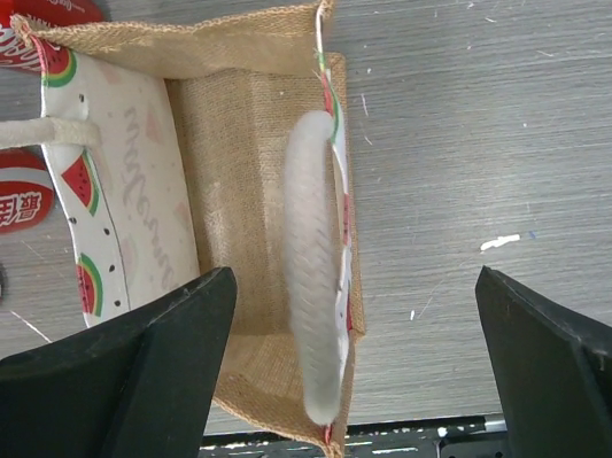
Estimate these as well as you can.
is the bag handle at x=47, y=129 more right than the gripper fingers No
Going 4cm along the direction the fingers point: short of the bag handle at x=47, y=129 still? Yes
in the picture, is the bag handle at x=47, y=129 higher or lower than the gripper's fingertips Higher
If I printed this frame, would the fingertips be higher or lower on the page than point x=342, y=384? Higher
